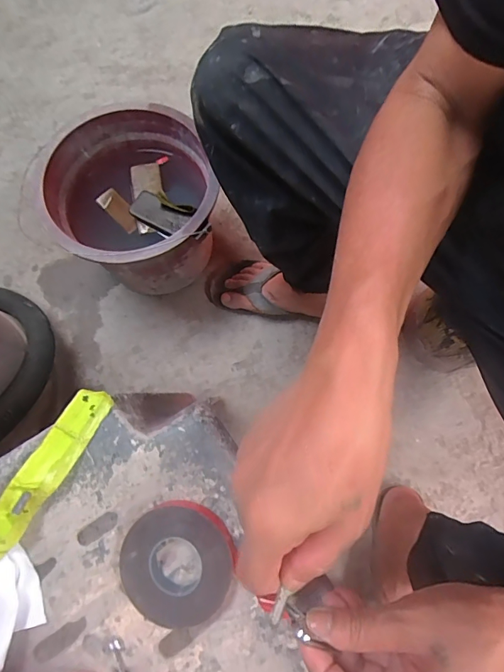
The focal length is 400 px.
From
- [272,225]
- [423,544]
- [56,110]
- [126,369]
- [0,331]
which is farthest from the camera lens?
[56,110]

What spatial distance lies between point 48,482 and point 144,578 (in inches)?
3.92

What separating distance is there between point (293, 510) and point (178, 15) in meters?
1.12

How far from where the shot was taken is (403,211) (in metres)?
0.24

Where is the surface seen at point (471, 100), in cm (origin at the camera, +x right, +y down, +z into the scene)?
(13.8, -14.8, 25.1)

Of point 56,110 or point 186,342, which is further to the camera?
point 56,110

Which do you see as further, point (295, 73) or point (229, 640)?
point (295, 73)

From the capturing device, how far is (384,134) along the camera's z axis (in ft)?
0.85

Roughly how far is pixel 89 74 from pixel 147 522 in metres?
0.96

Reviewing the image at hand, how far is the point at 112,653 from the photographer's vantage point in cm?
29.5

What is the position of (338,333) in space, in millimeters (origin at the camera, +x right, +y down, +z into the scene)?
(48, -1, 222)

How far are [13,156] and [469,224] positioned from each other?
90.8 cm

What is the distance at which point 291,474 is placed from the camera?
0.655 ft

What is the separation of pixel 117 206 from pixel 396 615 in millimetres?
650

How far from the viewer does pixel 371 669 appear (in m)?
0.25

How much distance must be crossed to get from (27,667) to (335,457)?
29.9cm

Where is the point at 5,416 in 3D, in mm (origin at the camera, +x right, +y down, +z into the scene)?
(-336, 110, 546)

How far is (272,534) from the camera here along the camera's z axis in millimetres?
198

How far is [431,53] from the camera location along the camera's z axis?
0.25m

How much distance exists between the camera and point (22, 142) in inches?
33.71

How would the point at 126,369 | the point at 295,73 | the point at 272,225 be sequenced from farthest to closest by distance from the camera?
the point at 126,369 → the point at 272,225 → the point at 295,73

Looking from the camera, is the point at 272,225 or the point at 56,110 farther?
the point at 56,110

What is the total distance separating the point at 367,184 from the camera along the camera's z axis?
259mm
